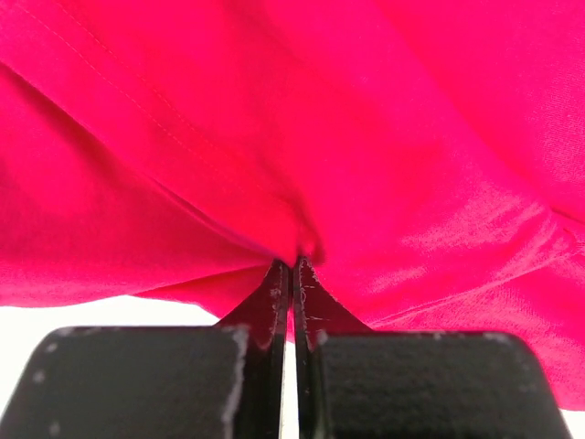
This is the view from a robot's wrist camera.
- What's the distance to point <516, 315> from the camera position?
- Around 156 millimetres
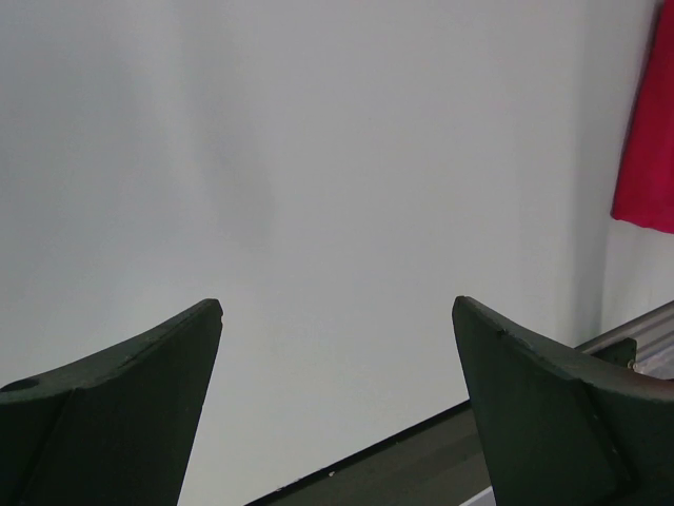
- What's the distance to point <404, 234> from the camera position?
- Around 367 millimetres
